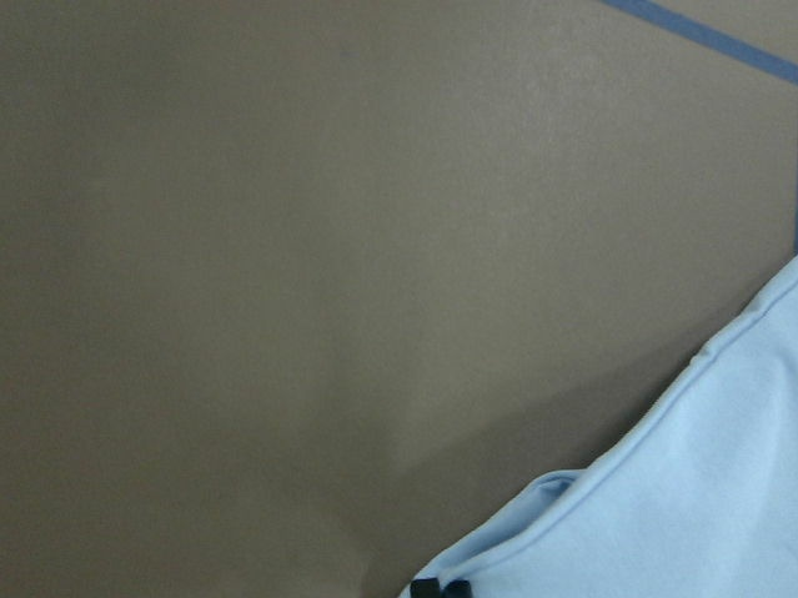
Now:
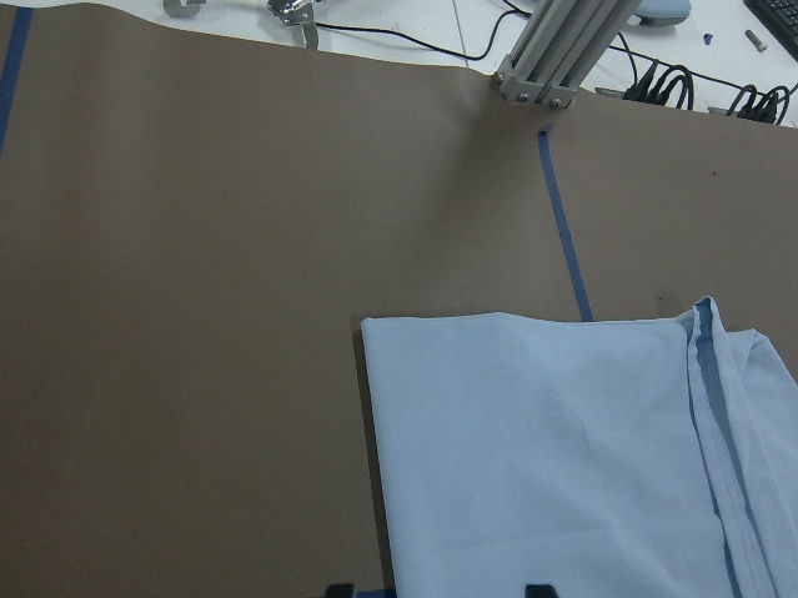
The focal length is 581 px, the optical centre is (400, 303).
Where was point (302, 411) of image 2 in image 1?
out of view
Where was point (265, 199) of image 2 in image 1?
out of view
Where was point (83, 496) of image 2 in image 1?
out of view
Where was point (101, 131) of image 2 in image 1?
out of view
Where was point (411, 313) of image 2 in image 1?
out of view
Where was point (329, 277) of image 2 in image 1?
out of view
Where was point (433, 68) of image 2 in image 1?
out of view
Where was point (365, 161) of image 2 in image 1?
out of view
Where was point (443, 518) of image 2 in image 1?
out of view
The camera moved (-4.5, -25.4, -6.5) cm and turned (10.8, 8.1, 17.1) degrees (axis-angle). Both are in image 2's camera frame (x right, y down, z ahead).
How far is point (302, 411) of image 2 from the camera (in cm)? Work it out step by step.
Same point in image 1: out of view, so can't triangulate
Depth ≈ 34.1 cm
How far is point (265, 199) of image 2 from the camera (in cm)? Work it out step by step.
Same point in image 1: out of view, so can't triangulate
Depth ≈ 39.6 cm
